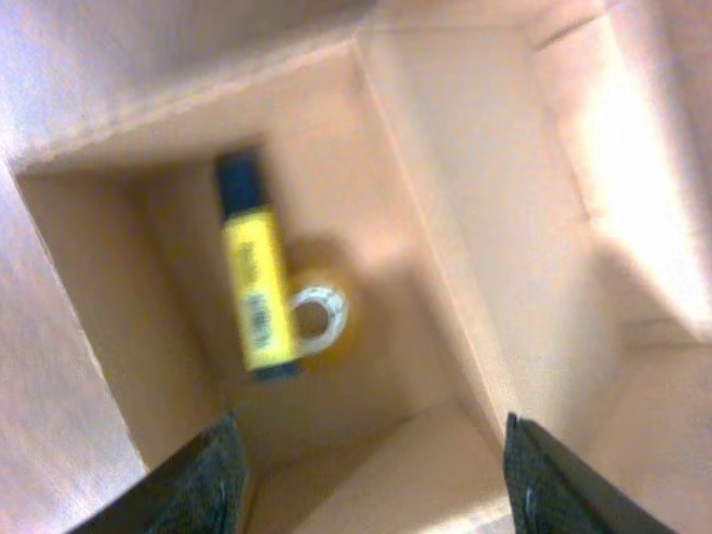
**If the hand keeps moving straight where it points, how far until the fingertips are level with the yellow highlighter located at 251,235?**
6.4 in more.

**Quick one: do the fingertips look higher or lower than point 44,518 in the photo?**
The fingertips are higher in the photo.

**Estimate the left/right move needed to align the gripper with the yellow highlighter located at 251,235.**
Roughly 2.6 in left for the yellow highlighter located at 251,235.

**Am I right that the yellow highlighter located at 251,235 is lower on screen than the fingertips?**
No.

